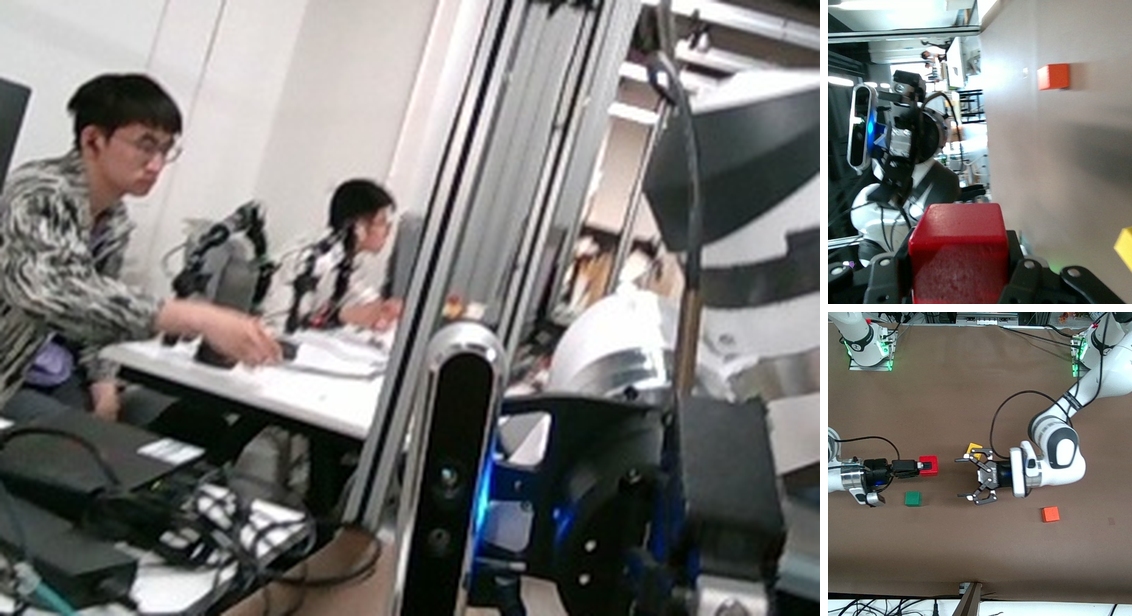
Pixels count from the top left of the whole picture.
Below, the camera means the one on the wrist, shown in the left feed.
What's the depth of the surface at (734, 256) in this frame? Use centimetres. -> Estimated at 48.5 centimetres.
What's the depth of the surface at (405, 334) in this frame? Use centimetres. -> Estimated at 138.6 centimetres.
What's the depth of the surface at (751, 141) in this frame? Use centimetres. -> Estimated at 48.0 centimetres.
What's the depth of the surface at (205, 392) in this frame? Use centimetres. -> Estimated at 231.2 centimetres.
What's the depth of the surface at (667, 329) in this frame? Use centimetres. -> Estimated at 48.5 centimetres.
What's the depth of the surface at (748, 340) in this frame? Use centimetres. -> Estimated at 49.0 centimetres.
